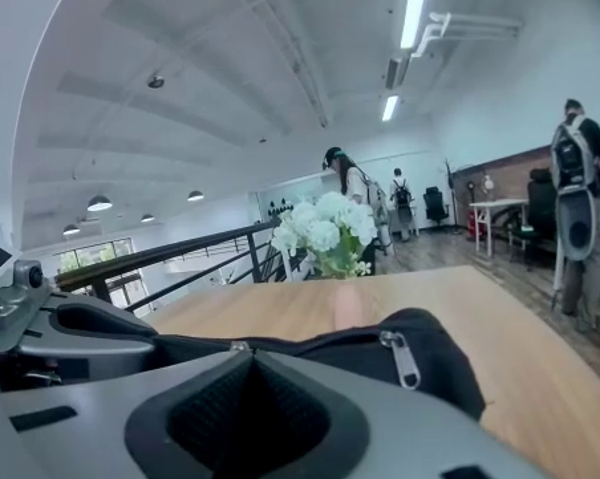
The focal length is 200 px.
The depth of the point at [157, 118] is 3.1m.
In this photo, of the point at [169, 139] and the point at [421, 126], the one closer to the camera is the point at [169, 139].
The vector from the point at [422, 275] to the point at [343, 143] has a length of 5.7m.
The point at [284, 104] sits 4.2m from the camera.
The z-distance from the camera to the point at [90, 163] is 3.0m.
